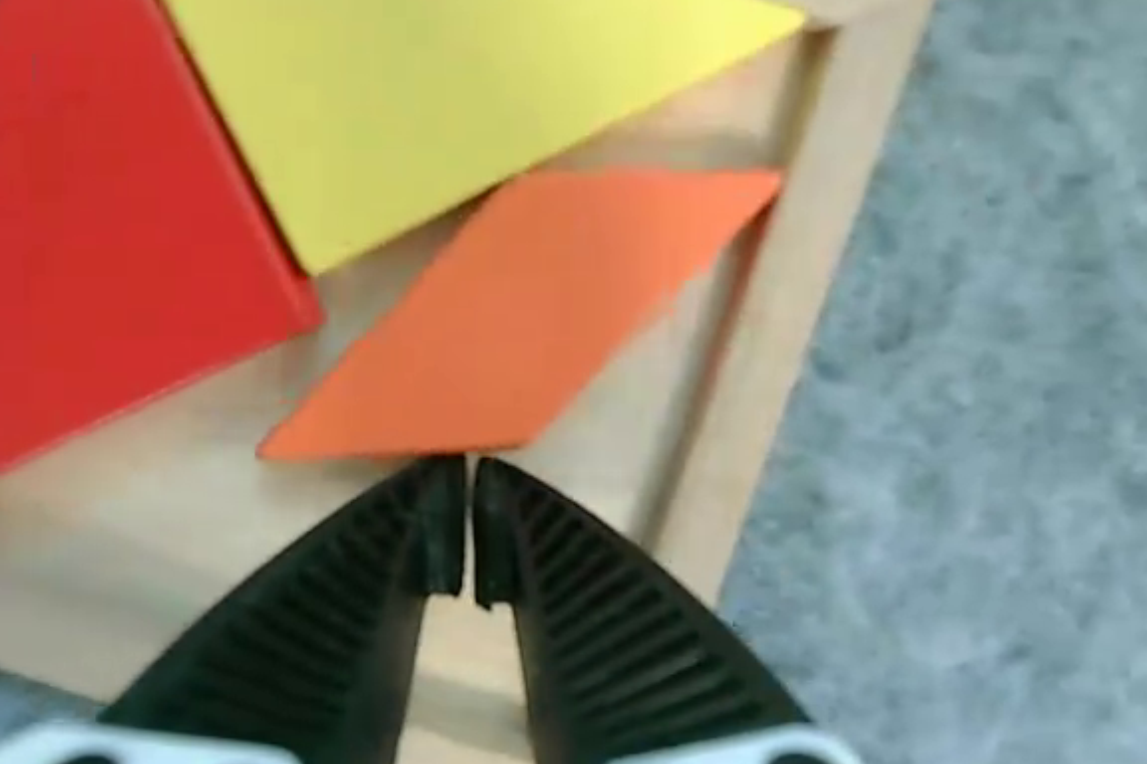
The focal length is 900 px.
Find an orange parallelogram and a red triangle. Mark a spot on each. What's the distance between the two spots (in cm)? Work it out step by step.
Orange parallelogram: at (530, 309), depth ≈ 11.0 cm
Red triangle: at (72, 231), depth ≈ 10.9 cm
Gap across the image ≈ 5.6 cm
Depth gap = 11.0 - 10.9 = 0.1 cm
Distance = √(gap across the image² + depth gap²) = √(5.6² + 0.1²) = 5.6 cm
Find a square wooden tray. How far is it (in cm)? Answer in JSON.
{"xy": [863, 132], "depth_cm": 11.1}
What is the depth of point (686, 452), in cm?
11.5
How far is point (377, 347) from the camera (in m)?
0.111
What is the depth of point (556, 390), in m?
0.111
